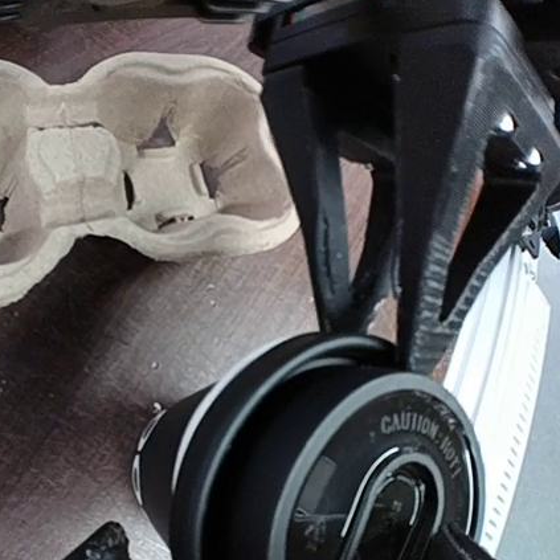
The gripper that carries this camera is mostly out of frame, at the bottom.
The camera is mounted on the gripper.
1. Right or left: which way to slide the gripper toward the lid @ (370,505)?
Going by the photo, right.
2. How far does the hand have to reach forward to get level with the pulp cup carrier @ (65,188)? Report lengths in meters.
Roughly 0.091 m ahead of the tips.
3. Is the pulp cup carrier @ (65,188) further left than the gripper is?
yes
